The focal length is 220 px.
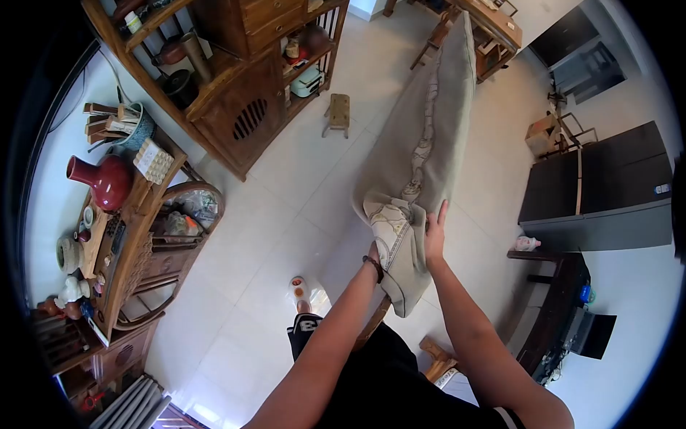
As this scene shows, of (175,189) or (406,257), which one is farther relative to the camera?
(175,189)

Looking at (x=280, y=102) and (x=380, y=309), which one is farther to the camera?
(x=280, y=102)

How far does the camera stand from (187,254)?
1143 millimetres

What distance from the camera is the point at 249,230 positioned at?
1.380 metres

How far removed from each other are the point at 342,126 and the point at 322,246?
76.4cm

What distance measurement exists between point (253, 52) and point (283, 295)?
1.316 metres

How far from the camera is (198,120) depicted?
2.054ft

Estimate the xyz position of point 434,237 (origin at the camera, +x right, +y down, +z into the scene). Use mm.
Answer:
(236, 60, 543)

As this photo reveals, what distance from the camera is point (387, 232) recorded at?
54.3cm

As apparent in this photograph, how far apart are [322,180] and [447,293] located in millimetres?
1189

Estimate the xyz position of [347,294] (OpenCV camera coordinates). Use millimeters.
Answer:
(8, 170, 453)

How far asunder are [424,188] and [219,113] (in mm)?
804

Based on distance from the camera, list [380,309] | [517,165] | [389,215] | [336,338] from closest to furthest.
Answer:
[336,338] < [380,309] < [389,215] < [517,165]

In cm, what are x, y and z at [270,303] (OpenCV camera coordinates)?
(-47.6, 57.8, 131.6)

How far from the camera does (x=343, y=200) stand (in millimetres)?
1486

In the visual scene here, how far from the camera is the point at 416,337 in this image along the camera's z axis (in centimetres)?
147.2

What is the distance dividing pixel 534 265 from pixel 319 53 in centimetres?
239.2

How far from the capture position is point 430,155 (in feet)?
2.458

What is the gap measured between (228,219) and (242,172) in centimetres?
33.5

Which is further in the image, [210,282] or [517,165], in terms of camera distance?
[517,165]

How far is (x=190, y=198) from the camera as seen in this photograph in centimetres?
111.8

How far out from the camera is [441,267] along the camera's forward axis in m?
0.500

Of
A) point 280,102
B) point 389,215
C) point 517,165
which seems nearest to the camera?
point 389,215
